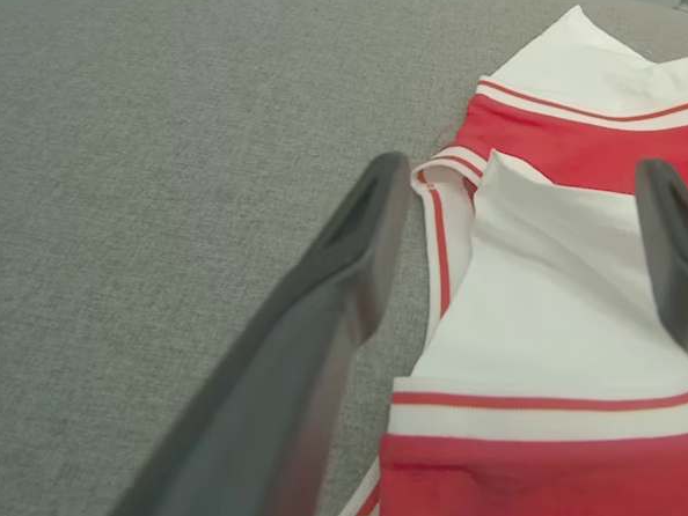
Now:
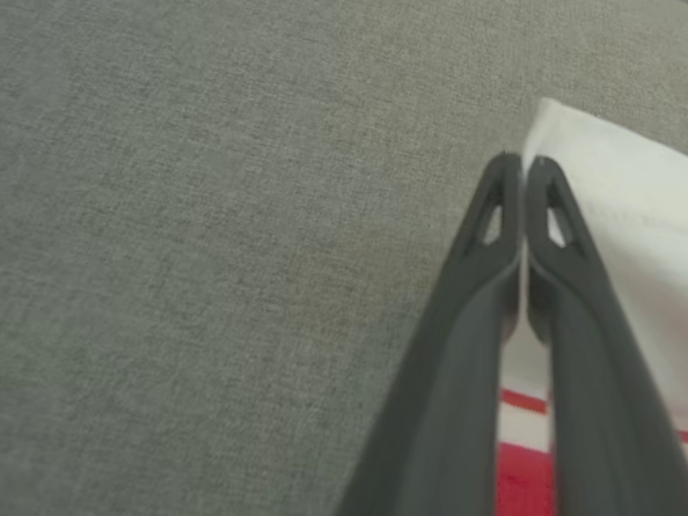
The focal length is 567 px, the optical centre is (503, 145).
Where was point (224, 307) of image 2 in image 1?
[371, 72]
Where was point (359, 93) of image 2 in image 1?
[422, 10]
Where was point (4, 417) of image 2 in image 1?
[279, 99]
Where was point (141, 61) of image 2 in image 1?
[310, 0]
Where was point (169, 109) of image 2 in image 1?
[328, 14]
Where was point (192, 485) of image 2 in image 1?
[368, 121]
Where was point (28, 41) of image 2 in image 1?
out of view
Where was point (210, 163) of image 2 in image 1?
[353, 31]
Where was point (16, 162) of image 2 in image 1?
[262, 29]
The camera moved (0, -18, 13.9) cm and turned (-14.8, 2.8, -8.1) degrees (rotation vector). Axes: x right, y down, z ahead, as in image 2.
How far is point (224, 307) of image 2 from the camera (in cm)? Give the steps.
Same point in image 1: (371, 72)
Lens distortion: small
Corrected for the turn = (371, 72) rotated by (14.8, -2.8, 8.1) degrees = (354, -110)
Shift in y = -110 - 307 = -417 px
Pixels from centre = -110 - 145 = -255 px
Depth = (focal length · move down - pixels from centre · move ahead) / shift = (567 · (-18) - (-255) · 13.9) / (-417) = (-10206 - (-3544.5)) / (-417) = -6661.5 / (-417) = 16.0 cm
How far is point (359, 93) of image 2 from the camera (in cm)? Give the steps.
Same point in image 1: (422, 10)
Lens distortion: small
Corrected for the turn = (422, 10) rotated by (14.8, -2.8, 8.1) degrees = (417, -174)
Shift in y = -174 - 93 = -267 px
Pixels from centre = -174 - 145 = -319 px
Depth = (focal length · move down - pixels from centre · move ahead) / shift = (567 · (-18) - (-319) · 13.9) / (-267) = (-10206 - (-4434.1)) / (-267) = -5771.9 / (-267) = 21.6 cm
